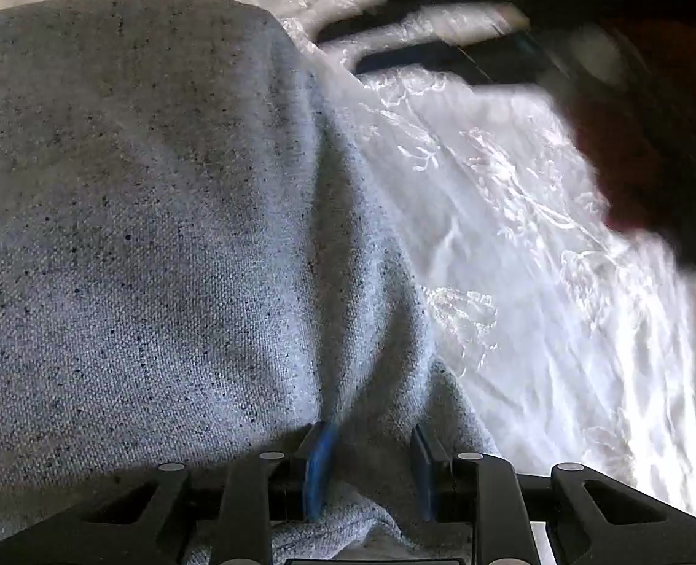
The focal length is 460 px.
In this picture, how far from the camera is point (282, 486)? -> Approximately 9 centimetres.
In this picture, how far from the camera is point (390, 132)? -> Approximately 22 centimetres.
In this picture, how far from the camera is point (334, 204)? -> Approximately 16 centimetres.
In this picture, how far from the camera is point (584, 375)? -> Approximately 20 centimetres.
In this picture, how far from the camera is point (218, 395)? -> Approximately 11 centimetres.
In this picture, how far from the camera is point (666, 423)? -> Approximately 21 centimetres.
